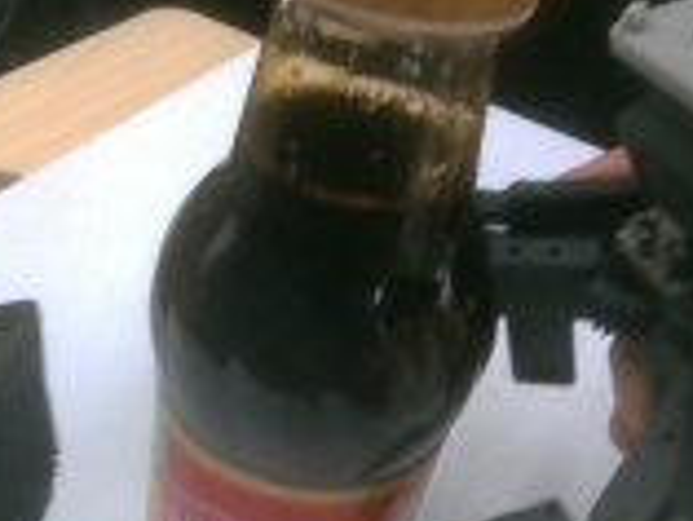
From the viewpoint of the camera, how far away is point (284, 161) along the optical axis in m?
0.149

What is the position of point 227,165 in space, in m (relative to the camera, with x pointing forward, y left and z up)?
(0.163, 0.021, 0.016)

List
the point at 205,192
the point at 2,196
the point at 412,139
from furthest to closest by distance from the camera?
the point at 2,196
the point at 205,192
the point at 412,139

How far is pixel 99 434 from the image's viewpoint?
338mm

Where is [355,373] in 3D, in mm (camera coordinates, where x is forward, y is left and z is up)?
(158, -1, -19)

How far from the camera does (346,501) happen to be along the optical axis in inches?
6.96

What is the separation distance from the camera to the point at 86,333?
1.235ft

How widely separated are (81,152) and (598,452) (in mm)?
280

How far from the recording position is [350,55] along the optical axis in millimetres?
136

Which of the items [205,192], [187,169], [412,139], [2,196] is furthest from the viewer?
[187,169]

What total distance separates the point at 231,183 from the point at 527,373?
0.143 m

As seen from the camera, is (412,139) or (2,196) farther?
(2,196)

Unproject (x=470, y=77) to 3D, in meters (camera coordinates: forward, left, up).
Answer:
(0.141, -0.017, 0.026)

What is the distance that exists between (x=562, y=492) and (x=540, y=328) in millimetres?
122

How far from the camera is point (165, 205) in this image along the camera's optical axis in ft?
1.486

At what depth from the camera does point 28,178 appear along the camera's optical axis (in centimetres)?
44.7

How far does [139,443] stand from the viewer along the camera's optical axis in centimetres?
33.8

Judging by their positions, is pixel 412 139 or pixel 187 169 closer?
pixel 412 139

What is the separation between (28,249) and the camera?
40.8cm

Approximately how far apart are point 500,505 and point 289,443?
0.205 metres

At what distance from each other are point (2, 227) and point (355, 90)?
1.044ft

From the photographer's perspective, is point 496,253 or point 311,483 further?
point 496,253

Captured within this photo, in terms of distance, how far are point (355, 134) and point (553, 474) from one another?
25.8 cm
